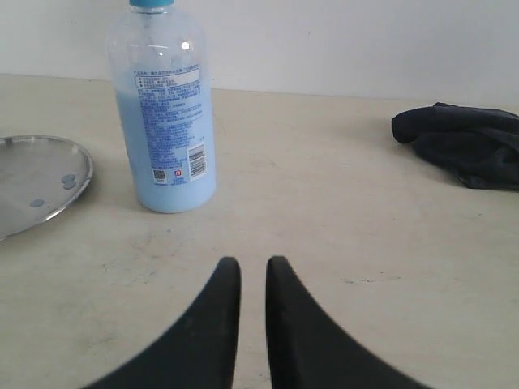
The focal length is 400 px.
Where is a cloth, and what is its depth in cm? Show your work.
Pixel: (466, 142)
Endpoints: (452, 176), (460, 106)
Apparent span = √((460 - 452)² + (176 - 106)²) = 70 px
Actual span ≈ 8.4 cm
Distance from the camera = focal length · actual span / apparent span = 400 · 8.4 / 70 = 48.0 cm
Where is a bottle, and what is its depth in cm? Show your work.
Pixel: (166, 121)
Endpoints: (119, 111), (211, 99)
Apparent span = √((211 - 119)² + (111 - 99)²) = 93 px
Actual span ≈ 8.3 cm
Distance from the camera = focal length · actual span / apparent span = 400 · 8.3 / 93 = 35.7 cm
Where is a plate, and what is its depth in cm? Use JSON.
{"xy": [32, 173], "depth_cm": 47.0}
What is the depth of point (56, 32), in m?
0.680
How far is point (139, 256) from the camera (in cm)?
36.5
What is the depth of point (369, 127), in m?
0.580
